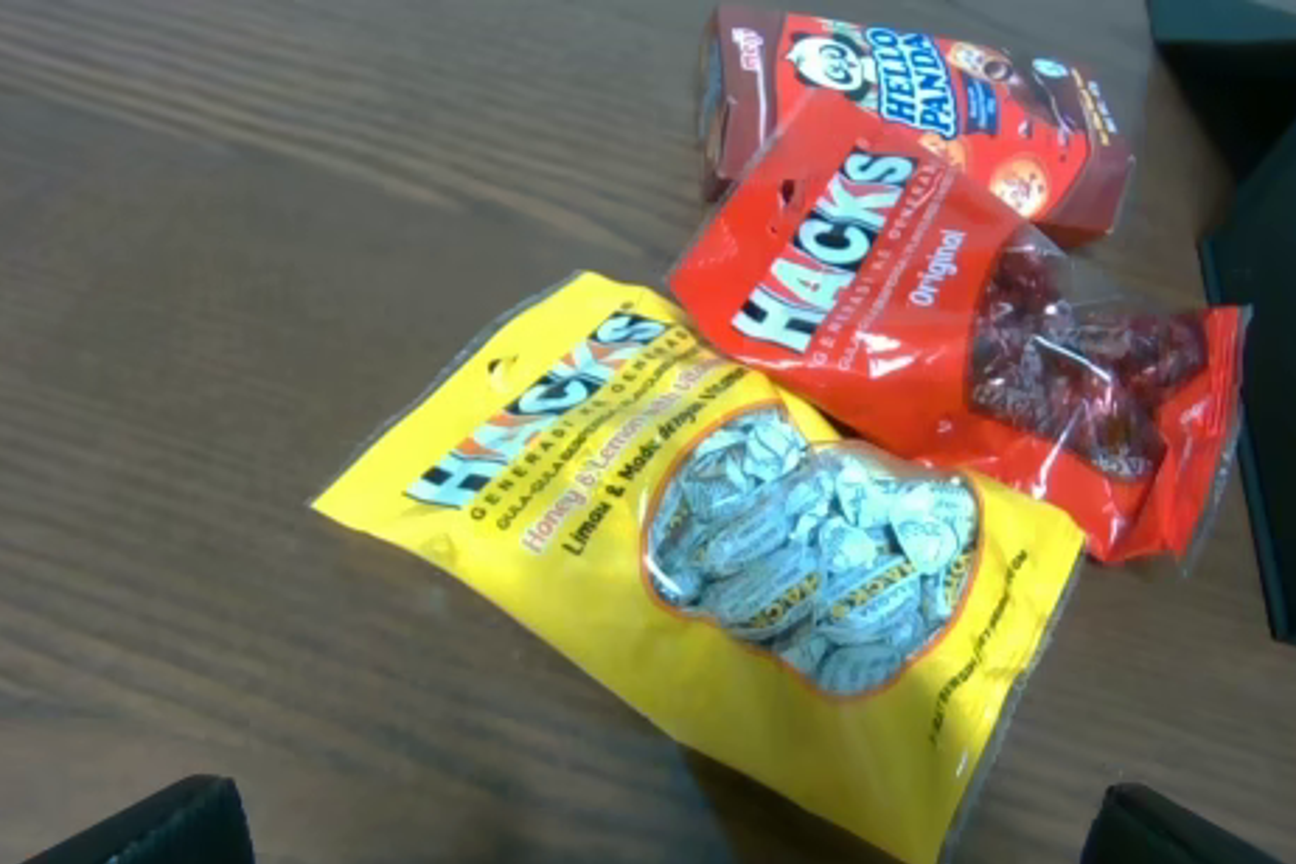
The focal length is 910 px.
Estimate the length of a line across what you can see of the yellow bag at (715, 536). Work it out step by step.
Physical size ~ 16.0 cm
Edge pixels: (444, 377), (1008, 708)
Size in the image = sqrt((1008 - 444)**2 + (708 - 377)**2) = 654 px
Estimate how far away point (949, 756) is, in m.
0.18
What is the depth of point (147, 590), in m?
0.21
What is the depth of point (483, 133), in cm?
31.9
